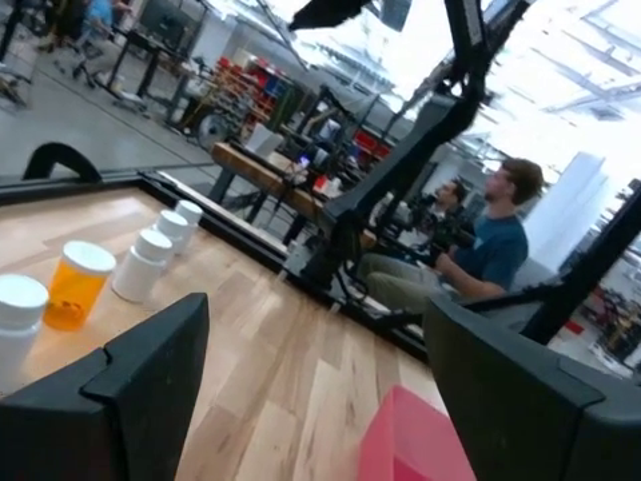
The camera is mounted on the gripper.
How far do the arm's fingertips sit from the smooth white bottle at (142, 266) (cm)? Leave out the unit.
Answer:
37
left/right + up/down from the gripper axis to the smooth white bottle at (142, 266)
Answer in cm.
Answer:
left 16, then down 12
